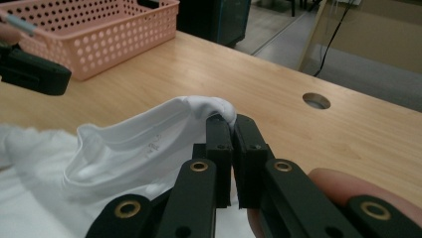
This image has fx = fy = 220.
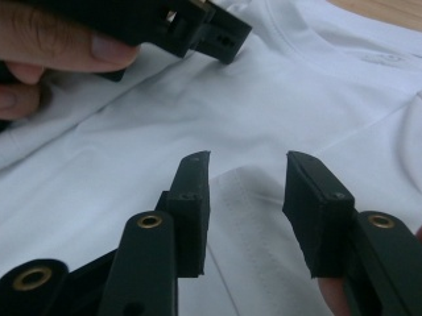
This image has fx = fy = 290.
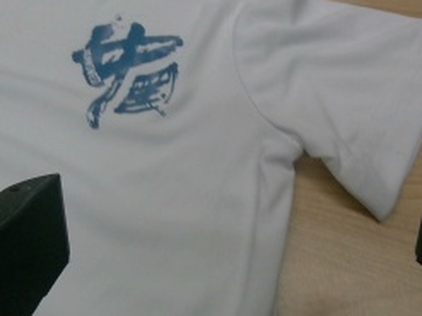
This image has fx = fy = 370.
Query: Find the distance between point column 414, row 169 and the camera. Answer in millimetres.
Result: About 164 millimeters.
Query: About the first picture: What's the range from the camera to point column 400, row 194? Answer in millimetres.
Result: About 260 millimeters.
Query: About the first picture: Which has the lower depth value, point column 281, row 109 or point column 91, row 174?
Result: Point column 91, row 174.
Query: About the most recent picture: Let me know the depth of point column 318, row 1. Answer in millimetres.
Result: About 228 millimeters.
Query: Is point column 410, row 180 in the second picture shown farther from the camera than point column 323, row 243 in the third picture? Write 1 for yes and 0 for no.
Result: 0
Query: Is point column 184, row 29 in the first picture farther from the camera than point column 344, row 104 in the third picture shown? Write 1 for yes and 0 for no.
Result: 1
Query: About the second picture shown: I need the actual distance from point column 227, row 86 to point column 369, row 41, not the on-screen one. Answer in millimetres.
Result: About 97 millimeters.
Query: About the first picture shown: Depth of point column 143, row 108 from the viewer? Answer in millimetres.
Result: About 342 millimeters.
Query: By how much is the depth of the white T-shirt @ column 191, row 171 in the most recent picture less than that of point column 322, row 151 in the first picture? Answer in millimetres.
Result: 134 millimeters.
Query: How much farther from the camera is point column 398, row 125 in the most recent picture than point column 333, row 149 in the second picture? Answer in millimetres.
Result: 38 millimeters.
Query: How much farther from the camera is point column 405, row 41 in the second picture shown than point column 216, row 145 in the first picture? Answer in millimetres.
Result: 98 millimeters.
